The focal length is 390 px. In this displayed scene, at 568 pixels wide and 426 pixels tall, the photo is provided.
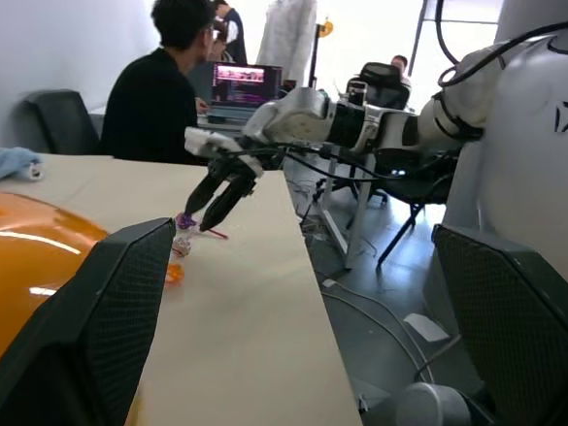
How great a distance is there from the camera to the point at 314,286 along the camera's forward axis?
48.2 cm

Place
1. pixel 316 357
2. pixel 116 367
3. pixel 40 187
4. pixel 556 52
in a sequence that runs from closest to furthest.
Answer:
pixel 116 367 < pixel 556 52 < pixel 316 357 < pixel 40 187

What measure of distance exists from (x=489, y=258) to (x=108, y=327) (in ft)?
0.243

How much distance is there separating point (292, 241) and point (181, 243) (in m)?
0.168

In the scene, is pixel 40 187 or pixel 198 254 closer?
pixel 198 254

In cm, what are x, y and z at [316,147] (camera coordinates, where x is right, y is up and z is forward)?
(4.2, 8.5, 49.6)

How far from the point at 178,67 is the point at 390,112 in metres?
0.813

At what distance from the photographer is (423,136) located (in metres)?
0.446

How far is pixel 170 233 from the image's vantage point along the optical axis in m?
0.102

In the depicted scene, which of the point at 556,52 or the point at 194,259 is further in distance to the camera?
the point at 194,259

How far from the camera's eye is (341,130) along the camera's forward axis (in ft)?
1.557

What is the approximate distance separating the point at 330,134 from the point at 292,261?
0.589 feet

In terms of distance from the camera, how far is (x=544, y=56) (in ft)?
0.932

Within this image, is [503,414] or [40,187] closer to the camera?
[503,414]

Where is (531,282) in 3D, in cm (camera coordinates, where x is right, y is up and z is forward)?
(4.4, -1.2, 6.8)

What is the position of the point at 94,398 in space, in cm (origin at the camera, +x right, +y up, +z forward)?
(-3.1, -3.0, 6.2)

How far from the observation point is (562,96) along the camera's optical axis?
10.11 inches

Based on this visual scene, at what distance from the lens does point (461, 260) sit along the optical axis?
0.092 metres

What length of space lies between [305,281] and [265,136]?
19.0cm

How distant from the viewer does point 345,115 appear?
47.0 centimetres

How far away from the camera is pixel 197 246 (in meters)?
0.537

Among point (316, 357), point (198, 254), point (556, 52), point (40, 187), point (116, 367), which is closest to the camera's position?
point (116, 367)

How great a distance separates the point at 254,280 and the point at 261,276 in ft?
0.050
